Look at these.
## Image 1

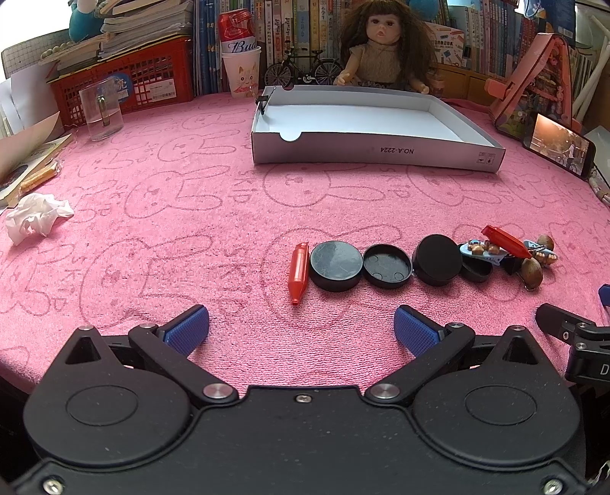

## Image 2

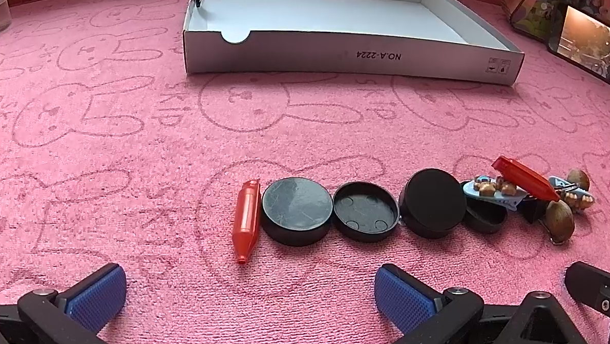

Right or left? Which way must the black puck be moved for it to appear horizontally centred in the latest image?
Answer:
left
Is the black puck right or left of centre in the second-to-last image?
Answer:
right
